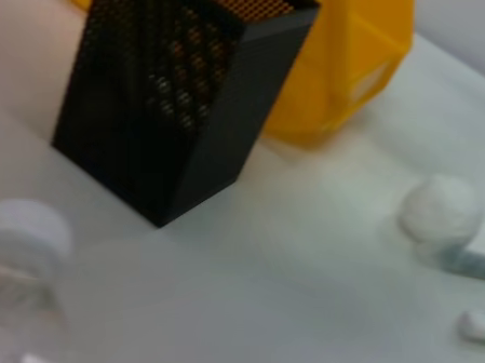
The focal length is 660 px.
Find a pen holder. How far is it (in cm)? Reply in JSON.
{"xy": [194, 36], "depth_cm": 26.6}
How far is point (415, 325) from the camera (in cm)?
34.1
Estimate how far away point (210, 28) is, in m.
0.26
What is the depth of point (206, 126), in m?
0.28
